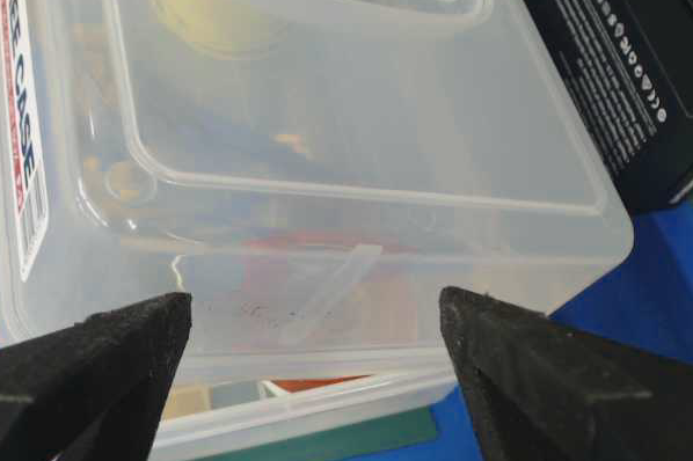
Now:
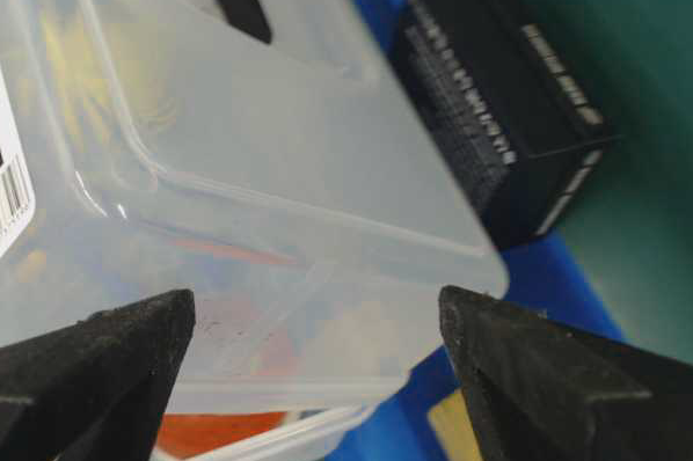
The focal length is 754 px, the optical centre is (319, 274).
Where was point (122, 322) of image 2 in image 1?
on the gripper
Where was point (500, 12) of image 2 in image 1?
out of view
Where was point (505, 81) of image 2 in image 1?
[666, 31]
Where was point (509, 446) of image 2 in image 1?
on the gripper
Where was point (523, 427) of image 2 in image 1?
on the gripper
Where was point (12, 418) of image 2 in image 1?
on the gripper
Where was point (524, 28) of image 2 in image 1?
out of view
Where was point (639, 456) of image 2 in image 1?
on the gripper
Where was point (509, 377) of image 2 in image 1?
on the gripper
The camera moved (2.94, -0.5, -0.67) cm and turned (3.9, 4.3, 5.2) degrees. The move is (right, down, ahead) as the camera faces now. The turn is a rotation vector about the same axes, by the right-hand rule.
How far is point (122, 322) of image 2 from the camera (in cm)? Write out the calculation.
In image 1: it moves with the camera, so can't triangulate
Depth: about 12.3 cm
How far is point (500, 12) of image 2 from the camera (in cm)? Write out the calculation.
In image 1: out of view, so can't triangulate
Depth: about 36.3 cm
